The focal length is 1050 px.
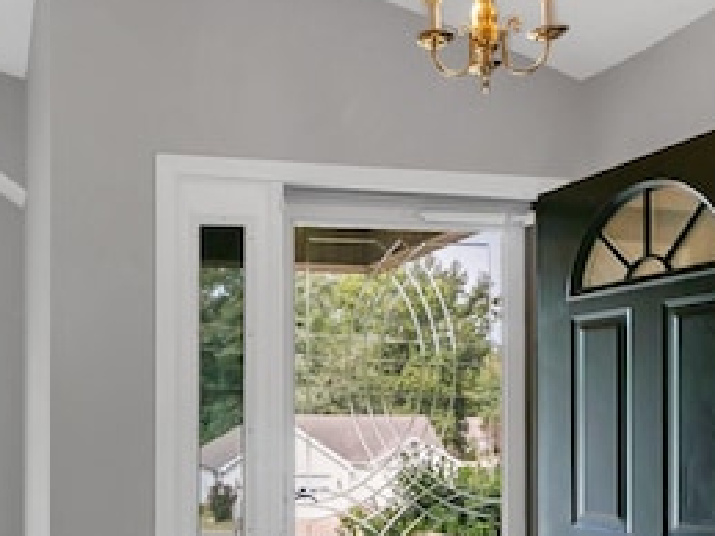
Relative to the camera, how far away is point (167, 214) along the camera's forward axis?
127 inches

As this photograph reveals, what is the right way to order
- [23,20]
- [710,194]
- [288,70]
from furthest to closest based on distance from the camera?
[23,20] → [288,70] → [710,194]

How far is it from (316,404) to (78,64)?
138 cm

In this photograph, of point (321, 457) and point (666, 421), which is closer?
point (666, 421)

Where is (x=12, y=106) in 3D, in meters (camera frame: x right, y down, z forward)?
(-1.68, -0.78, 5.07)

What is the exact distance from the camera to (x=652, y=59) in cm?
348

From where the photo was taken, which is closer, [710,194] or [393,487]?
[710,194]

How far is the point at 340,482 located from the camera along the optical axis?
3.68 m

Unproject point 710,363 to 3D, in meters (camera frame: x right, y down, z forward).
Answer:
(0.90, 0.25, 2.84)

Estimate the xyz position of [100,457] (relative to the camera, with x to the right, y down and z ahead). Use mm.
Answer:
(-768, 563, 3053)

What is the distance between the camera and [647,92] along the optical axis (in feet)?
11.5

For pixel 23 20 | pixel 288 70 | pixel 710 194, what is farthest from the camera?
pixel 23 20

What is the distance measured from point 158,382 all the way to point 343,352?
806 mm

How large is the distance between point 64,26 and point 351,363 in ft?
4.82

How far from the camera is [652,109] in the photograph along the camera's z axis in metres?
3.46

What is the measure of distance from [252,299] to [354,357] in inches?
22.4

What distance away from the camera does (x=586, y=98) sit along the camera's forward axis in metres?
3.79

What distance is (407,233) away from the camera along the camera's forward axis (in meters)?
3.80

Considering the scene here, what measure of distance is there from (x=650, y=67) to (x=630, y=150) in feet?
0.83

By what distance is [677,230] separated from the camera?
10.1 feet

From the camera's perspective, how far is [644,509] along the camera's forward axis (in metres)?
3.01

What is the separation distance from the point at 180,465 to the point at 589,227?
1.44 meters

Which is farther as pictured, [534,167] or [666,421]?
[534,167]
